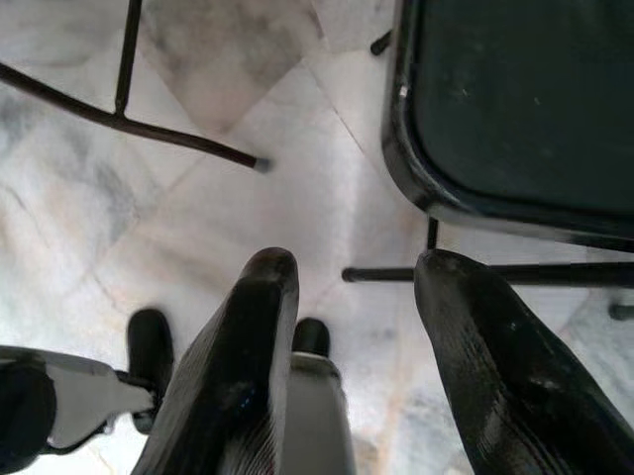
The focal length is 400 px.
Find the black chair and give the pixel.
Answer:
(524,98)

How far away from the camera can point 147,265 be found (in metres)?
0.68

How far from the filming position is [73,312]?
67.3 centimetres

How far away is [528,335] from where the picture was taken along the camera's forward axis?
63 mm

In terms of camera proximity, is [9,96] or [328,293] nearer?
[328,293]

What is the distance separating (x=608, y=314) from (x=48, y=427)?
0.77 m

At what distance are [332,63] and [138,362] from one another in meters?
0.59

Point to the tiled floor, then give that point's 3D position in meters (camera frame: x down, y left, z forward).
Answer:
(198,198), at (-0.062, 0.205, 0.691)

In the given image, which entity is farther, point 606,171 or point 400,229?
point 400,229

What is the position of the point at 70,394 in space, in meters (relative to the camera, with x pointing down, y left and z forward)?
(0.151, 0.233, 0.378)

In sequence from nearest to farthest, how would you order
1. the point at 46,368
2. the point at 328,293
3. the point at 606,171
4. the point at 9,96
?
the point at 606,171 → the point at 46,368 → the point at 328,293 → the point at 9,96

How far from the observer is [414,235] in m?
0.66

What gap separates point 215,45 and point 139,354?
558 mm

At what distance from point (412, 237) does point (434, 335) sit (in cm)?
58.9

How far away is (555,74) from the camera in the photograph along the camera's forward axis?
256 mm

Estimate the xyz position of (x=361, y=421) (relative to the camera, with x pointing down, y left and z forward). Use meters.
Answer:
(0.293, -0.068, 0.630)

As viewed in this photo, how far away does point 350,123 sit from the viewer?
2.294ft

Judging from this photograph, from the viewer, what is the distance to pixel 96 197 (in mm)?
705

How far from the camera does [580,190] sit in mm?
243
